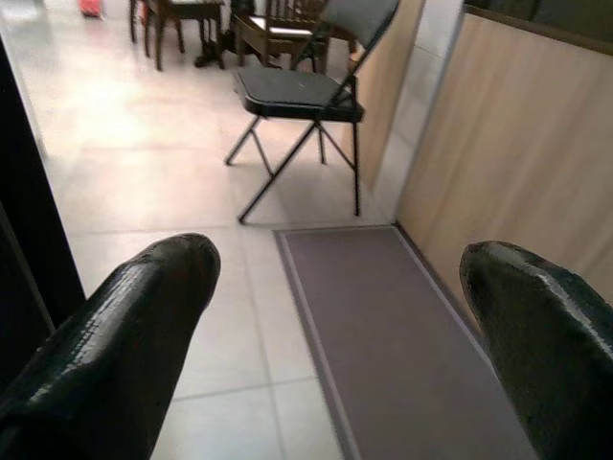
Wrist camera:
how far is point <537, 201> from point <503, 360> in real life
1) 0.929 metres
2) 1.414 metres
1) 0.929 metres
What is the distance between point <583, 345> and point <601, 313>, measured point to point (meters)?
0.007 metres
How far does point <503, 360> lie from the point of view of this shot?
1) 0.140 metres
2) 0.085 metres
2) 0.085 metres
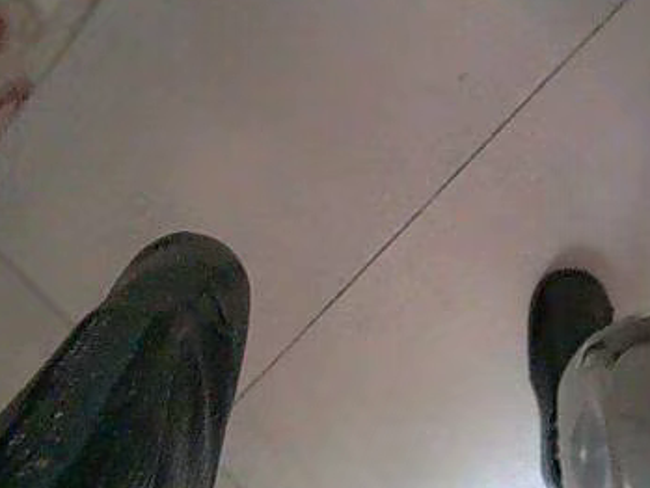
how far is point <634, 280> from point <405, 116> in real life
1) 0.232 metres
2) 0.150 metres
3) 0.356 metres
1) 0.232 metres
What is the distance between the floor tiles @ <392, 148> and point <477, 427>, measured point to point?
1) 0.054 metres
2) 0.116 metres
3) 0.247 metres
3) 0.247 metres
How far does the floor tiles @ <392, 148> lie from the point of view of this shot?
1) 0.958 metres
2) 0.410 metres
3) 0.627 metres
3) 0.627 metres
